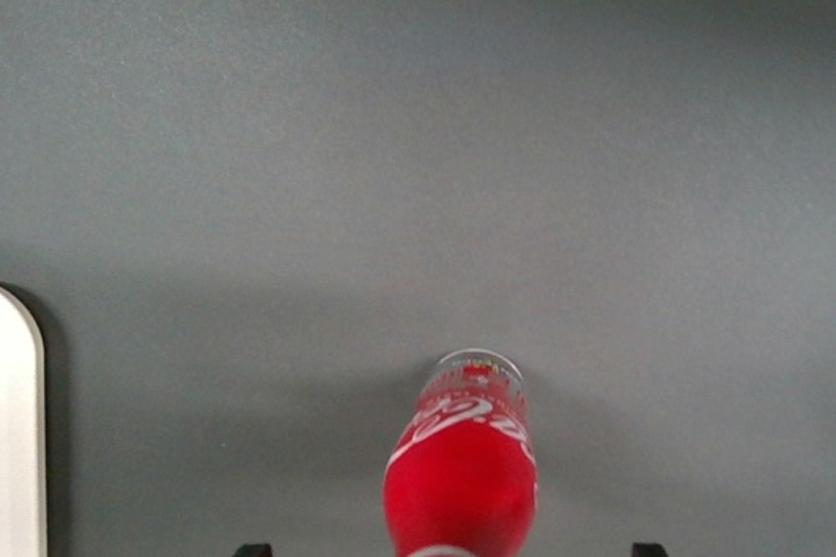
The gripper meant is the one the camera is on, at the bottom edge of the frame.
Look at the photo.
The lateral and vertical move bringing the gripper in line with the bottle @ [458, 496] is 0.003 meters right and 0.009 meters up.
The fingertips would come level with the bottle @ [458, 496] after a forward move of 0.016 meters.
